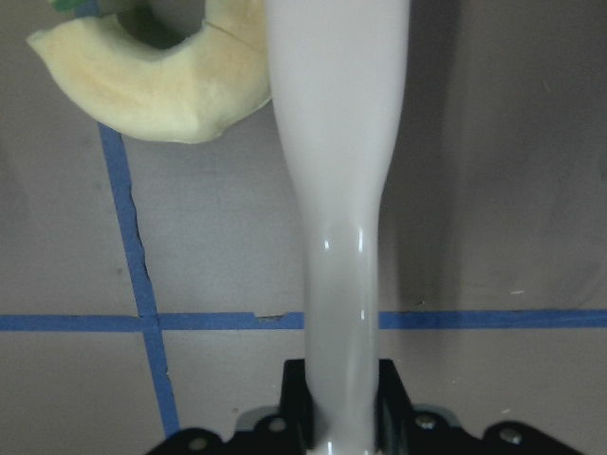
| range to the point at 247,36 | 15.1 centimeters |
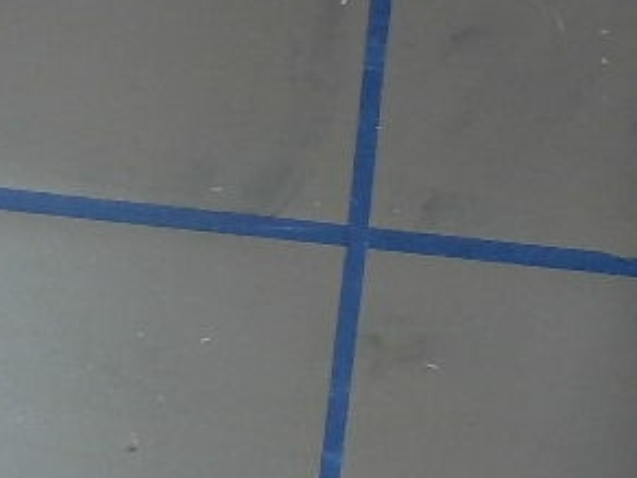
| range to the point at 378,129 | 46.3 centimeters |
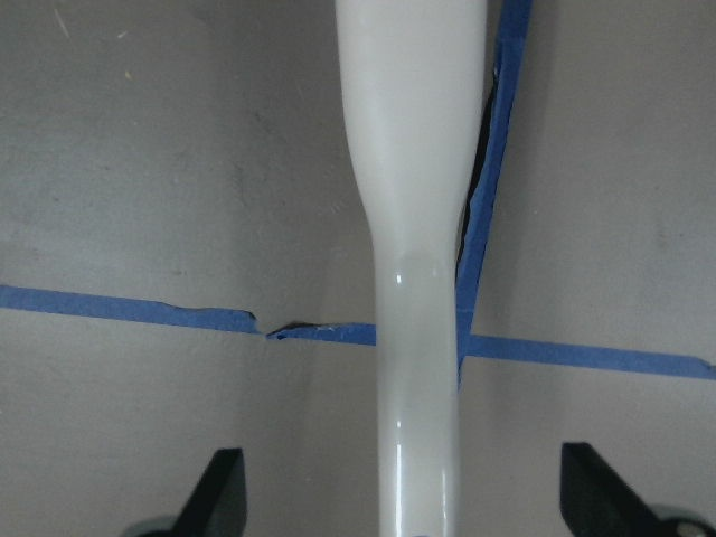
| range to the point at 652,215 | 19.8 centimeters |
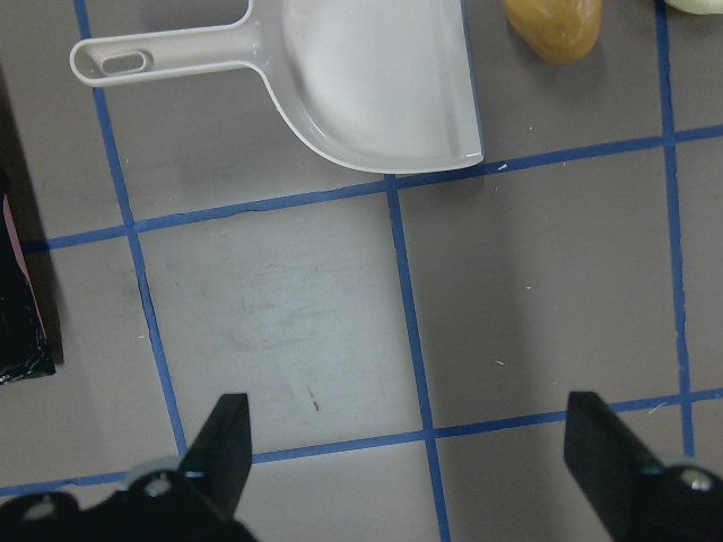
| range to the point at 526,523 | 51.3 centimeters |
